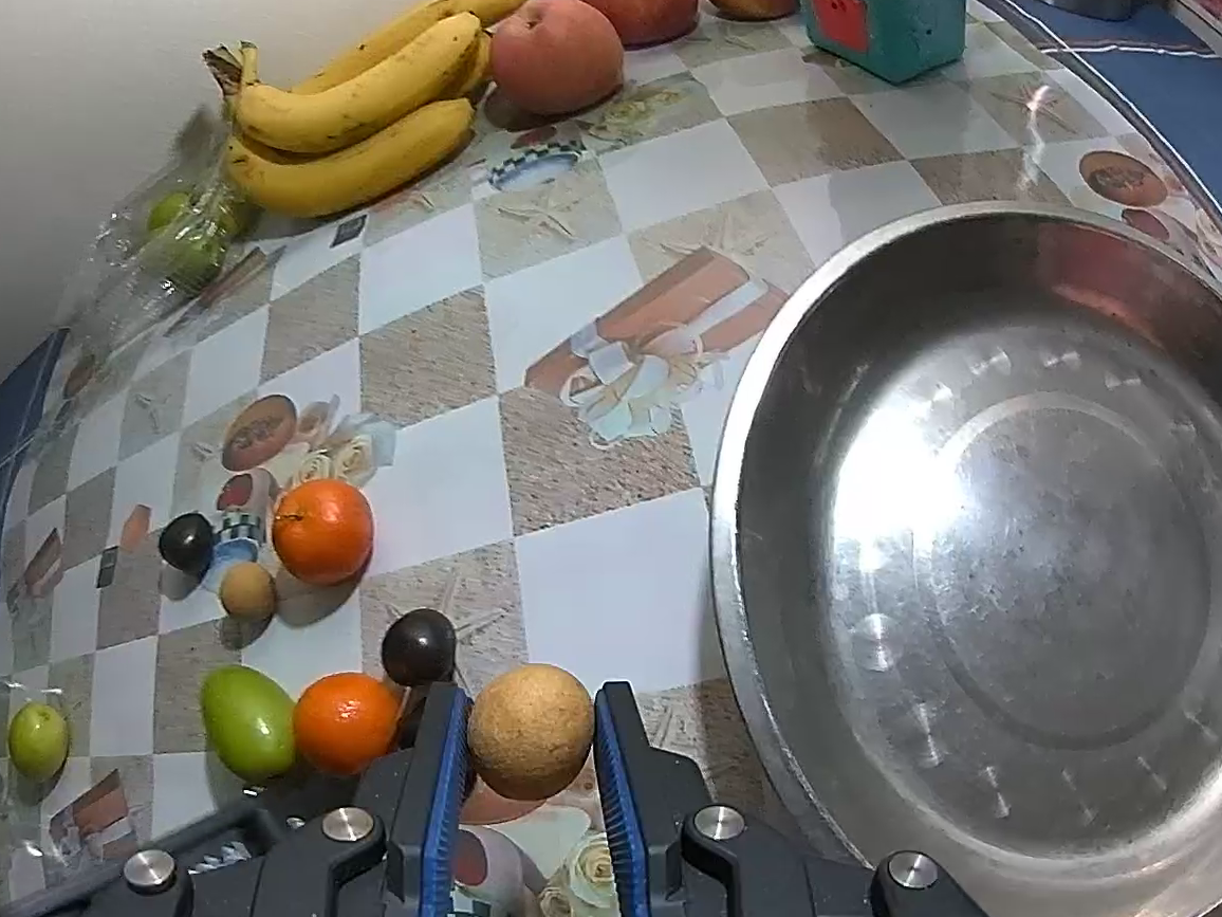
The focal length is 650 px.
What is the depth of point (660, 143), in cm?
26.5
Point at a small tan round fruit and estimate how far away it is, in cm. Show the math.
Location: (534, 717)
Edge pixels: (530, 664), (530, 800)
Size in pixels = 800 − 664 = 136 px
Actual size ≈ 2.5 cm
Distance = focal length × actual size ÷ size in pixels = 650 × 2.5 ÷ 136 = 11.9 cm
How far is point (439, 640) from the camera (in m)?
0.205
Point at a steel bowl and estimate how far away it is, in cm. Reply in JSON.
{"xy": [1039, 550], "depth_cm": 15.1}
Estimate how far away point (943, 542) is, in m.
0.165
